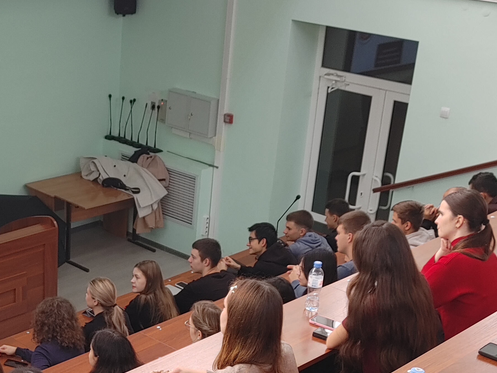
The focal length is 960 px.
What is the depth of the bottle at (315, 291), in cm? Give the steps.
Edges: (317, 259), (312, 322)
Physical span ~ 27.6 cm
Apparent span = sqrt((317 - 312)**2 + (322 - 259)**2) = 63 px
Depth = focal length * physical span / apparent span = 960 * 27.6 / 63 = 420.6 cm
